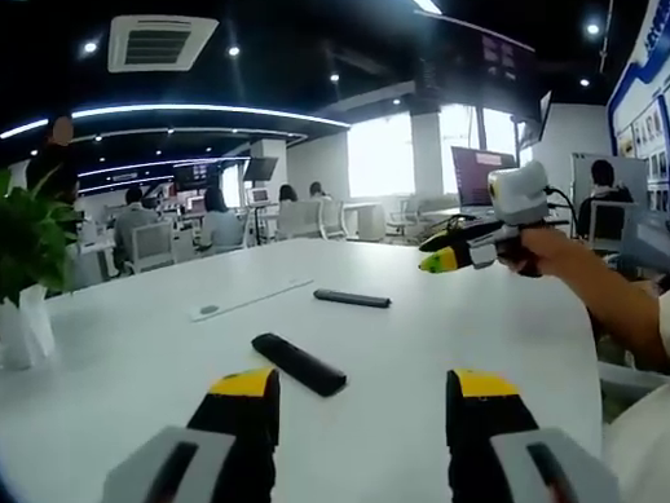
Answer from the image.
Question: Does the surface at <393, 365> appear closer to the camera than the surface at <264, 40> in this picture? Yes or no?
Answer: yes

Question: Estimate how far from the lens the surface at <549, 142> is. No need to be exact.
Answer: About 3.1 m from the camera.

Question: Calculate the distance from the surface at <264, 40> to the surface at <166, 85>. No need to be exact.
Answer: About 1.6 m.

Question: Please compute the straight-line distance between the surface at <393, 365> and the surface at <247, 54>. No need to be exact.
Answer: Around 3.7 m.

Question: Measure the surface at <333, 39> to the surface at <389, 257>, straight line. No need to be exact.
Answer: 3.2 m

